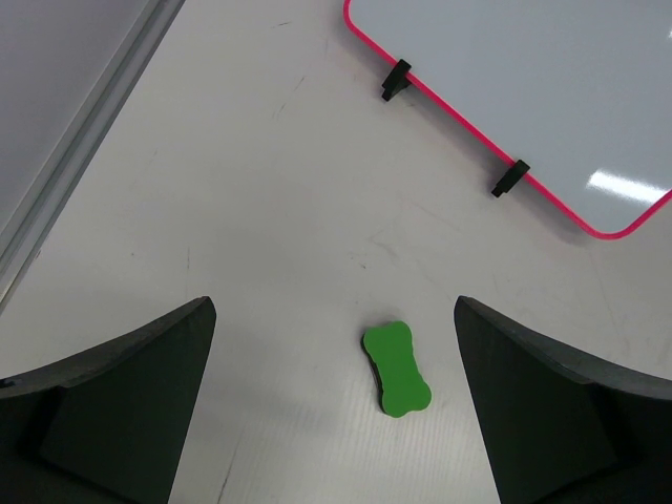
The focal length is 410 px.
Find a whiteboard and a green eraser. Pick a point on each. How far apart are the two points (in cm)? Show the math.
Whiteboard: at (561, 83), depth: about 36.4 cm
Green eraser: at (404, 391), depth: about 32.5 cm
Gap in the image plane: about 29.9 cm
Depth gap = 36.4 - 32.5 = 3.9 cm
Straight-line distance = sqrt(gap in the image plane^2 + depth gap^2) = sqrt(29.9^2 + 3.9^2) = 30.2 cm
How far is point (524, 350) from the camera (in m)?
0.095
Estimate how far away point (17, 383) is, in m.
0.074
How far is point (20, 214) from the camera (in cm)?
34.6
